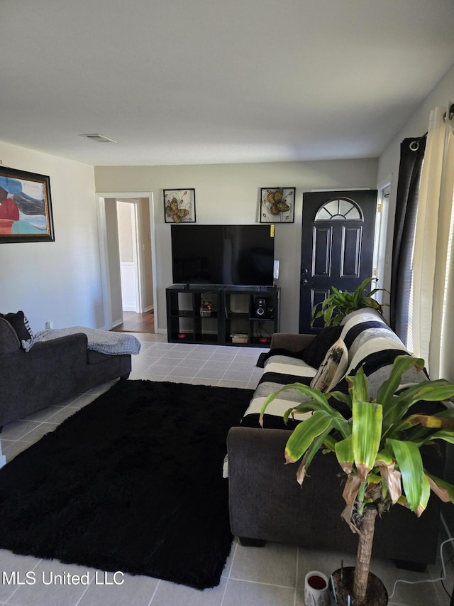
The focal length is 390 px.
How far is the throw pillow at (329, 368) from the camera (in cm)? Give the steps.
Edge pixels: (342, 340), (316, 389)
True size ≈ 34.6 cm
Size in the image = sqrt((342 - 316)^2 + (389 - 340)^2) = 55 px
Depth = focal length * true size / size in the image = 390 * 34.6 / 55 = 245.3 cm
